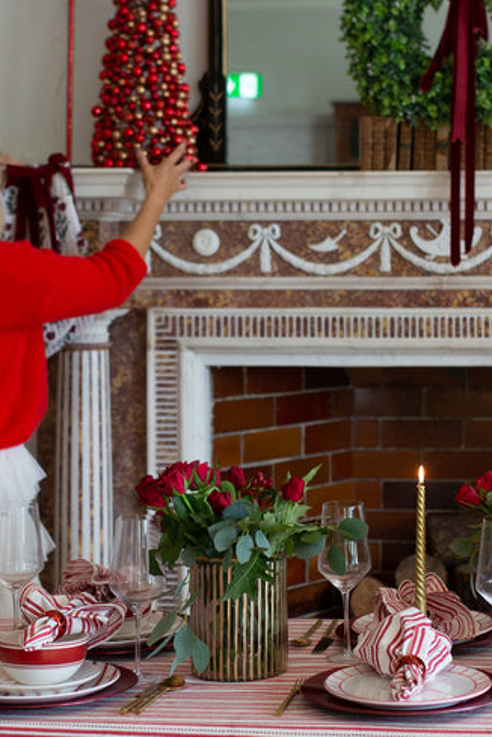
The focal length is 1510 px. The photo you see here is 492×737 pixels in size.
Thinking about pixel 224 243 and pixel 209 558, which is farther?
pixel 224 243

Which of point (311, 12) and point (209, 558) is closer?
point (209, 558)

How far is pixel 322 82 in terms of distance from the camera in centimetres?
370

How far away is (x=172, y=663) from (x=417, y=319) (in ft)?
5.48

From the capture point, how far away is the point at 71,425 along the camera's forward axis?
360 centimetres

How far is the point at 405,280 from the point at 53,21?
107 cm

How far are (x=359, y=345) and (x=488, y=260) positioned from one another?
356mm

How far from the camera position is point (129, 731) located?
6.01 feet

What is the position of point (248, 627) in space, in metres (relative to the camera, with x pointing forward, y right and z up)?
(2.07, 0.00, -0.36)

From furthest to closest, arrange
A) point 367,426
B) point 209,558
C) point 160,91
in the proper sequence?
point 367,426
point 160,91
point 209,558

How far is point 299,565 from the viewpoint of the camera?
4.09m

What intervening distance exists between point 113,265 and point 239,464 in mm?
941

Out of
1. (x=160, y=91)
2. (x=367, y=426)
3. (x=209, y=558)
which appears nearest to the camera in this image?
(x=209, y=558)

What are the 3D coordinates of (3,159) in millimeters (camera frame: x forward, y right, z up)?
(3529, -562, 482)

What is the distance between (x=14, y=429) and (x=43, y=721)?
117 centimetres

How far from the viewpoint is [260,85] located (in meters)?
3.71

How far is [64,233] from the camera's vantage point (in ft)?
11.7

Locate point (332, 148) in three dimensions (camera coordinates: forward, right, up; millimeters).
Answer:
(3679, 205, 519)

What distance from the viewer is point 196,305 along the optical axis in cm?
368

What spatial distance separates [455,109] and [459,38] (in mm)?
162

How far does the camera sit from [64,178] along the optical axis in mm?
3542

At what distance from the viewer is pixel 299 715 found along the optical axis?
189 centimetres

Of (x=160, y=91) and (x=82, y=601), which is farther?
(x=160, y=91)
